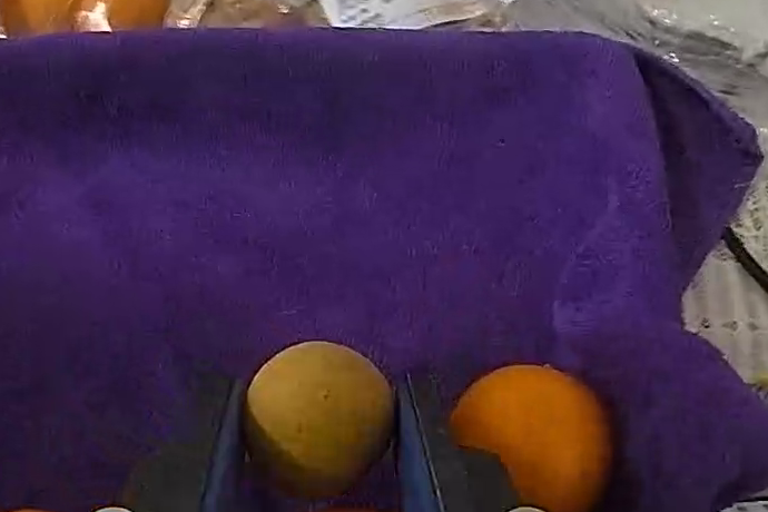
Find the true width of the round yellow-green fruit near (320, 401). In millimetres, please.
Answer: ~25 mm.
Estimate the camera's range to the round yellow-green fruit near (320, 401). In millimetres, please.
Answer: ~108 mm.
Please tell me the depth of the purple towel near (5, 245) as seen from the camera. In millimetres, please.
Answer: ~181 mm.
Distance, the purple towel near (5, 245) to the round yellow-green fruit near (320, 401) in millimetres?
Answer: ~118 mm.
